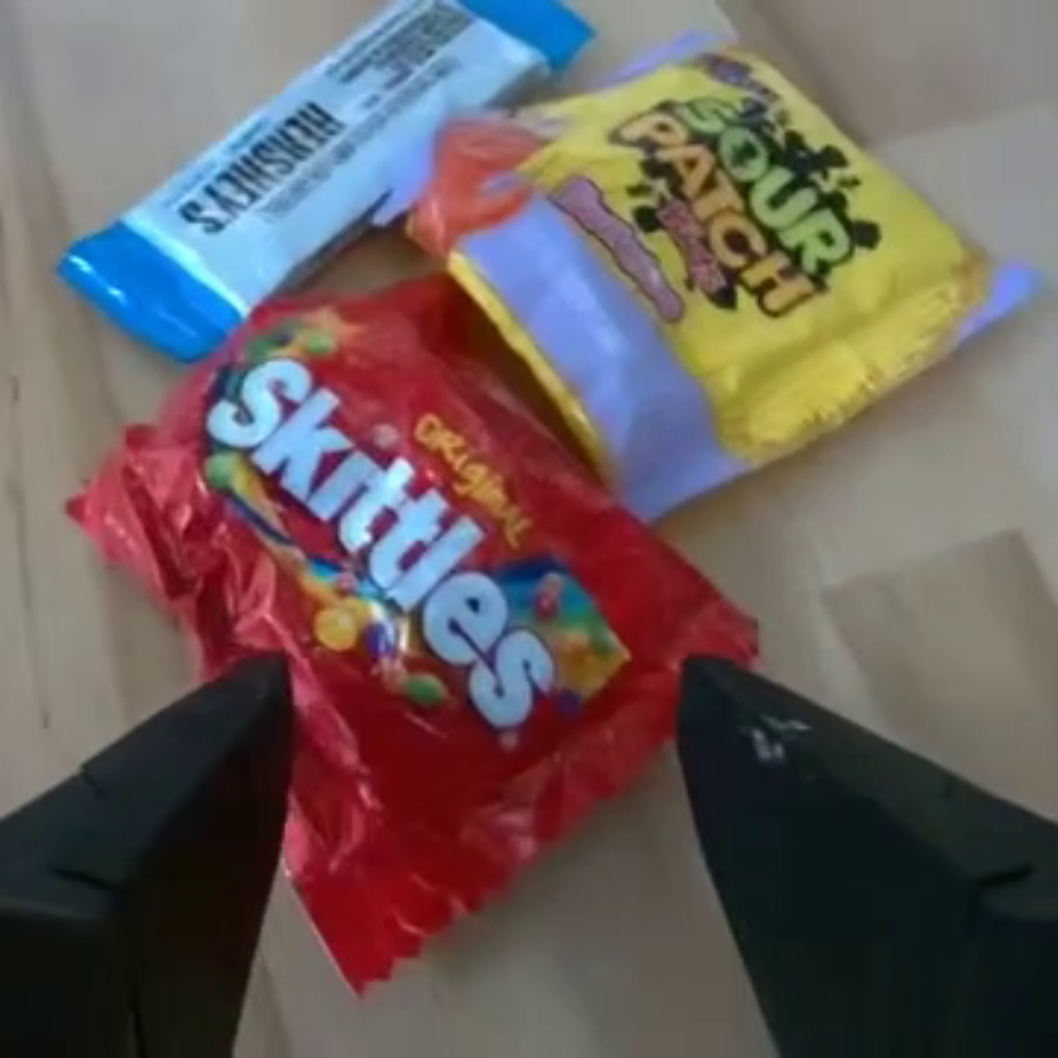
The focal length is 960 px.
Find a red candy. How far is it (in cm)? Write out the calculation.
Location: (365, 530)
Edges: (185, 386), (568, 823)
Apparent span = √((568 - 185)² + (823 - 386)²) = 581 px
Actual span ≈ 7.6 cm
Distance = focal length × actual span / apparent span = 960 × 7.6 / 581 = 12.6 cm
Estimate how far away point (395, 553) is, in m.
0.12
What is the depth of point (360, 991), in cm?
11.0
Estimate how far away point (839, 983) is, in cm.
7.3
